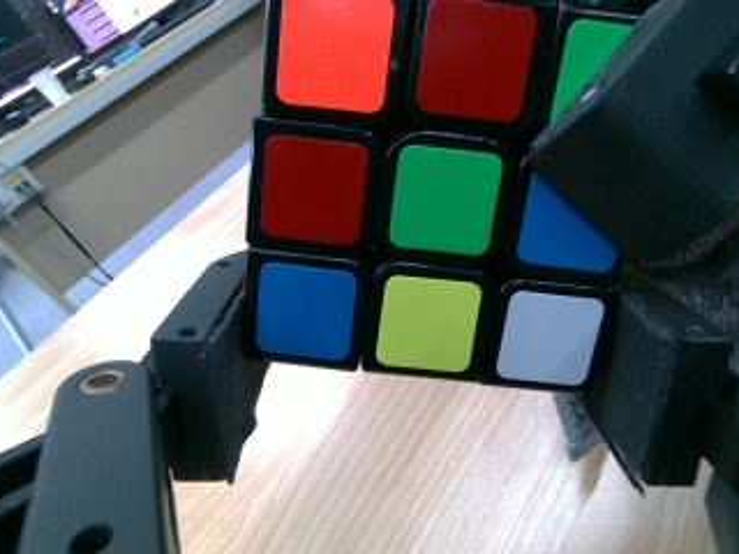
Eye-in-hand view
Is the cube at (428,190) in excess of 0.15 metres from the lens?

No.

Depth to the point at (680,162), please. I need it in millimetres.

Depth: 75 millimetres.

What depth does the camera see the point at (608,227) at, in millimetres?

Roughly 90 millimetres from the viewpoint.

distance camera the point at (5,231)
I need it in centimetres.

Looks like 128.2 centimetres.

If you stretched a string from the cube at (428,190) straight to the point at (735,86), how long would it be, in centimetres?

About 4.4 centimetres, straight-line.

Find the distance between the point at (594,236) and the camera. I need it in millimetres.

I'd say 81 millimetres.

